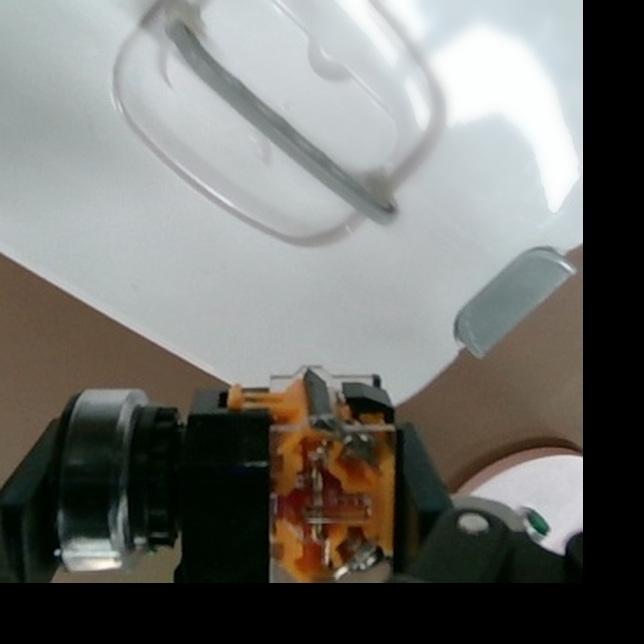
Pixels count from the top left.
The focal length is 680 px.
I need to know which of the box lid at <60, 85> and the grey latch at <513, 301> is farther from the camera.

That would be the grey latch.

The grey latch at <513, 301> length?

Around 62 mm, longest side.

